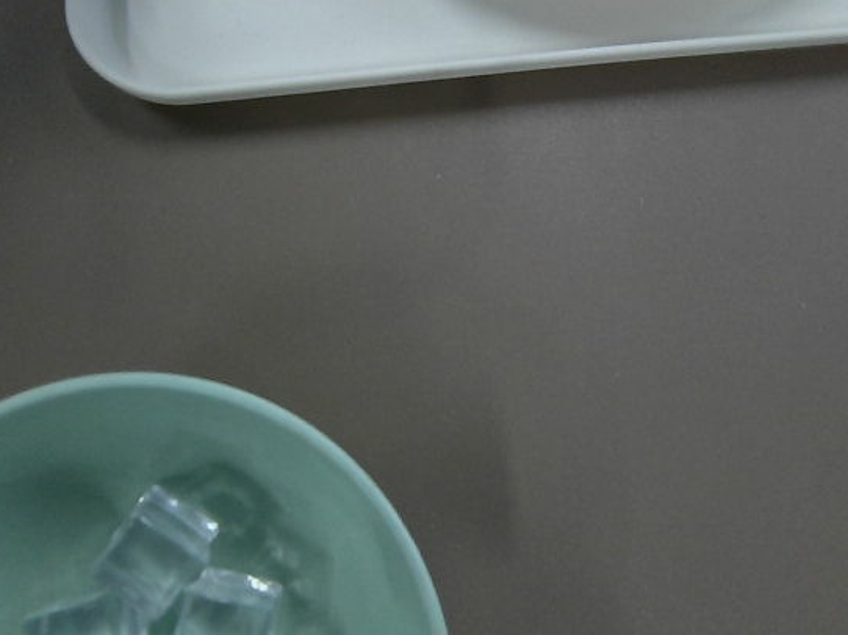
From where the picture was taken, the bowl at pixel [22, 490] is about 18 cm away.
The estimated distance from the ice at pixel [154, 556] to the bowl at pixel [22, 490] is 4 cm.
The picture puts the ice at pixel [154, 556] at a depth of 19 cm.
